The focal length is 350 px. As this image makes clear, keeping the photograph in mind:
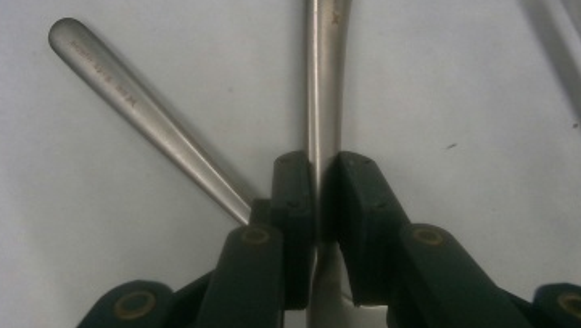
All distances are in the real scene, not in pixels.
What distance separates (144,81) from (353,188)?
0.078 meters

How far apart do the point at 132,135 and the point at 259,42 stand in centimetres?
5.1

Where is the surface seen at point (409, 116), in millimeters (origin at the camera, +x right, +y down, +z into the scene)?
(38, -15, 110)

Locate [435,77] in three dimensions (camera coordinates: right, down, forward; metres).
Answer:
(0.046, -0.027, 0.110)

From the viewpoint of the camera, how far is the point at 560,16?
4.28 inches

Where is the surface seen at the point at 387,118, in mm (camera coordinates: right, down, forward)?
(31, -15, 111)

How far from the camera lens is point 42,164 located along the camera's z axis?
4.46 inches

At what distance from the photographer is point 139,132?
0.112 m

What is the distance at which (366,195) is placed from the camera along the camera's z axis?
0.239ft

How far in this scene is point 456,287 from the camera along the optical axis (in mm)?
52

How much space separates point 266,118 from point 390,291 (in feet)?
0.213

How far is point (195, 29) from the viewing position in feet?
0.366

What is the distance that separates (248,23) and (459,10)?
0.221 feet

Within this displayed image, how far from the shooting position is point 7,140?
0.114m

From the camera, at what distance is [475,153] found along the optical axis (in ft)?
0.361

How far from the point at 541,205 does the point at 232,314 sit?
0.107 meters

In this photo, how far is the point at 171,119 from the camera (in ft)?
0.359

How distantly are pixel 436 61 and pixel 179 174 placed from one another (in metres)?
0.090
